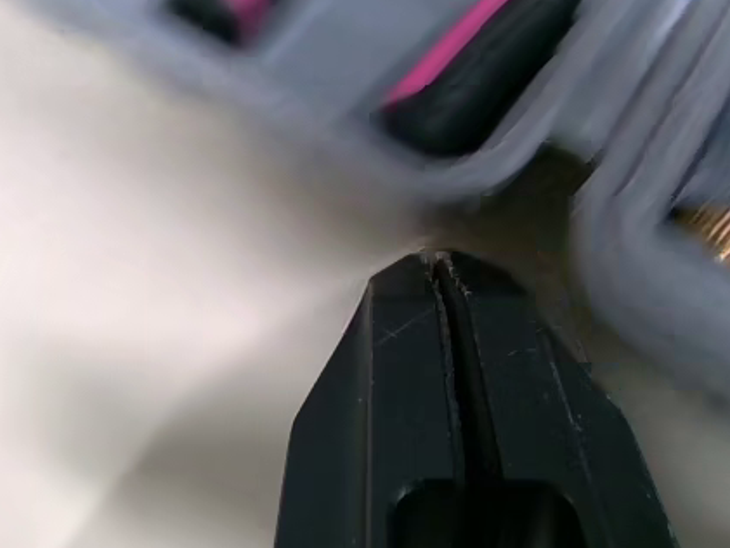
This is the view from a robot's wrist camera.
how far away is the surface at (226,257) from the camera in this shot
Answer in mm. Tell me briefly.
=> I'd say 103 mm.
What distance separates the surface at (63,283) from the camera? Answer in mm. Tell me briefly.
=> 103 mm from the camera.
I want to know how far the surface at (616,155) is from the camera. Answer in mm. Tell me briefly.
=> Roughly 88 mm from the viewpoint.
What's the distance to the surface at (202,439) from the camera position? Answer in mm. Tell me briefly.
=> Roughly 98 mm.
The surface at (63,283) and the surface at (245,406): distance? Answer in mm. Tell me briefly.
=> About 34 mm, straight-line.
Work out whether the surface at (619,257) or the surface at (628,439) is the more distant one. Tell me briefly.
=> The farther one is the surface at (619,257).
